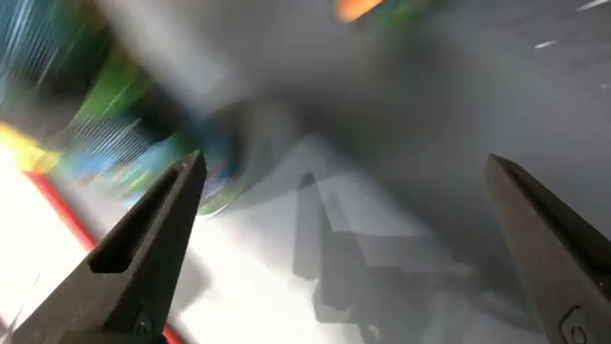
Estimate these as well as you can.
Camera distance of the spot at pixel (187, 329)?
The range from the camera to the spot at pixel (187, 329) is 21.9 centimetres.
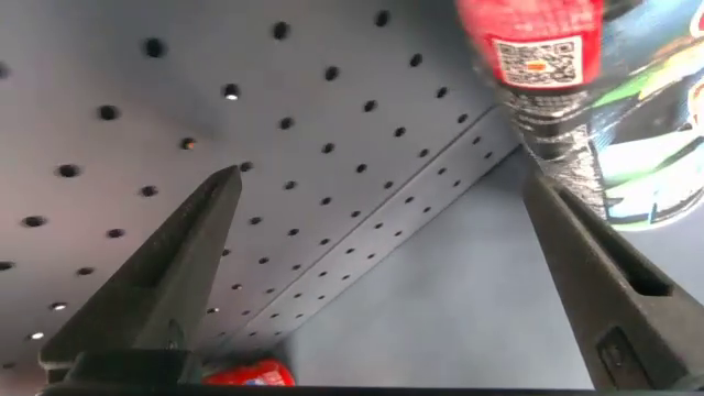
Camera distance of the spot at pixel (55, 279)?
The range from the camera to the spot at pixel (55, 279) is 14.2 centimetres.
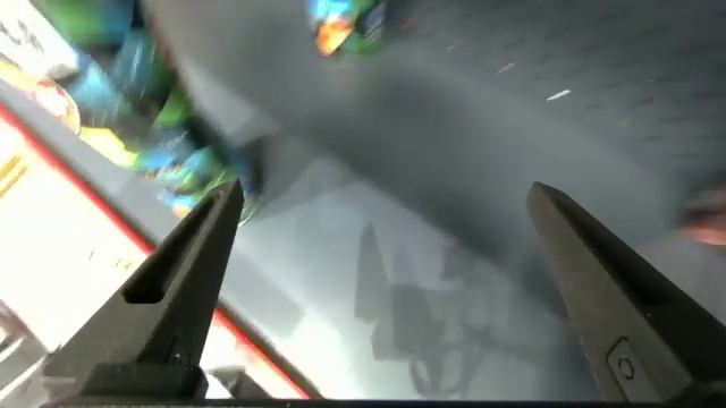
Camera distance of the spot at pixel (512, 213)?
The range from the camera to the spot at pixel (512, 213) is 29.3 centimetres.
